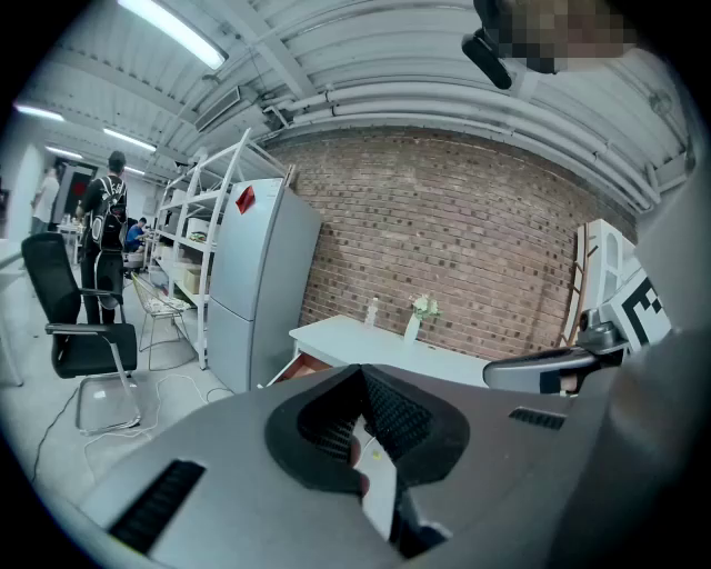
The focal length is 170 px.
In camera coordinates, the tall grey cabinet at (257, 290) has a depth of 88.4 cm.
Between the spot at (203, 326) and the spot at (268, 212), the object deeper in the scene is the spot at (203, 326).
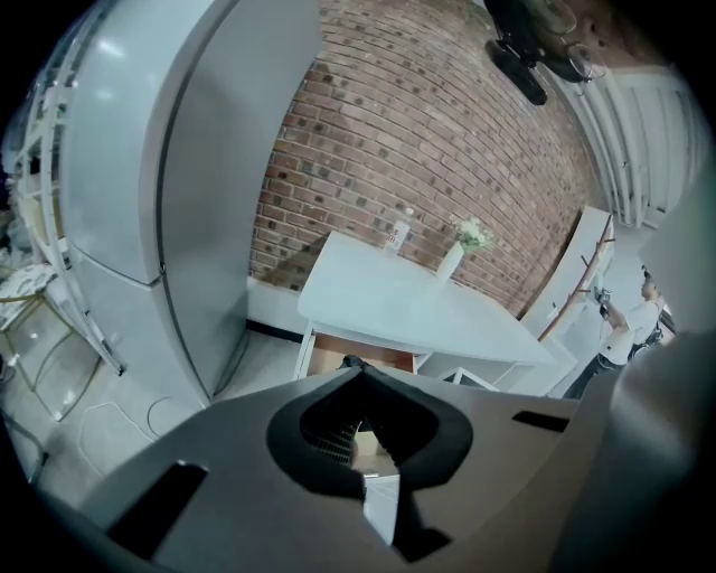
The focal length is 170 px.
In camera coordinates, the small vase at (450, 263) has a depth of 72.0 cm.
Between the brick wall at (425, 147) and the spot at (439, 307), the object deeper in the scene is the brick wall at (425, 147).
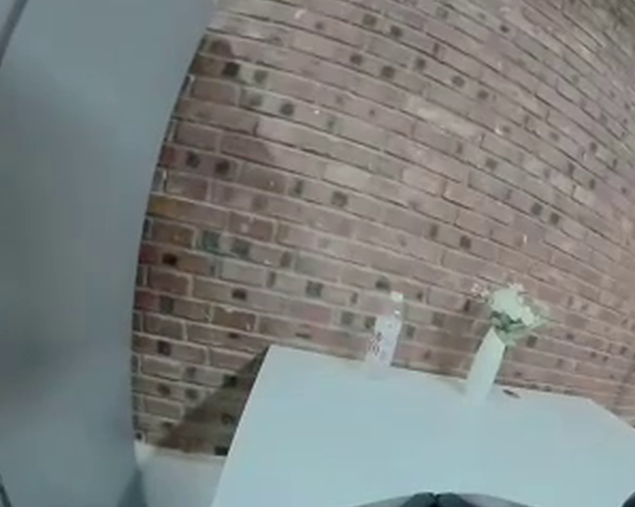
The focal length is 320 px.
In camera coordinates, the spot at (288, 292) has a depth of 83.4 cm.
